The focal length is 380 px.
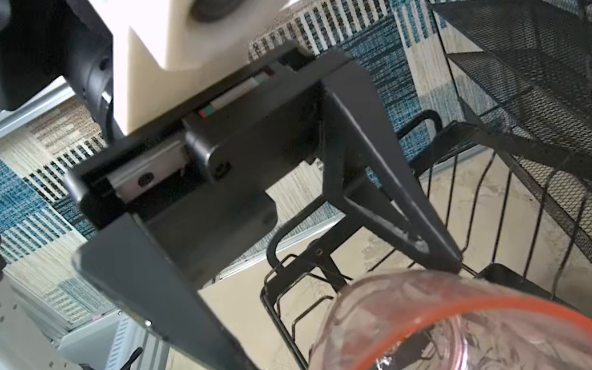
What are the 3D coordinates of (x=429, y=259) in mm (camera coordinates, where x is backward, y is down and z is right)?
(-138, 26, 49)

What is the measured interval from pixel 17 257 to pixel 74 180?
810mm

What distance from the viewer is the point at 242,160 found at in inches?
5.64

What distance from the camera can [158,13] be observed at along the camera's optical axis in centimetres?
7.4

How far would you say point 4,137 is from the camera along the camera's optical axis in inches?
25.17

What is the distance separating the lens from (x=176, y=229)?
0.15 m

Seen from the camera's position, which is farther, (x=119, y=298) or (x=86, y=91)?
(x=86, y=91)

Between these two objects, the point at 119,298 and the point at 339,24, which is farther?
the point at 339,24

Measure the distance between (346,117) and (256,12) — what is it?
5.9 cm

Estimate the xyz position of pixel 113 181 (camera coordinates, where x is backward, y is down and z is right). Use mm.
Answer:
(-129, -1, -60)

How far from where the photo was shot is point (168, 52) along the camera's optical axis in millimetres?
81

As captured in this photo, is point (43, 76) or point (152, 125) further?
point (43, 76)

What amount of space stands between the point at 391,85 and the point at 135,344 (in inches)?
24.95

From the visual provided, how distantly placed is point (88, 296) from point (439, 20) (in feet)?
2.77

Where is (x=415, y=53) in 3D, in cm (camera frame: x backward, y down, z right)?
(-63.6, -20.0, 19.8)

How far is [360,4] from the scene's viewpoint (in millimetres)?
593

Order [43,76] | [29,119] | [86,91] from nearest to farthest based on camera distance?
[86,91]
[43,76]
[29,119]

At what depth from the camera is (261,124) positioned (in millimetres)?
137

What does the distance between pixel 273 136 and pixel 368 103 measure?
1.46 inches

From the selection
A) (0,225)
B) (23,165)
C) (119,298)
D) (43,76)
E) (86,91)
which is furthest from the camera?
(0,225)

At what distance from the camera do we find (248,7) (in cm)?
8.8

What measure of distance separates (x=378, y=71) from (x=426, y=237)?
0.56 metres

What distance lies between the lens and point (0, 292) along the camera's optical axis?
41.0cm
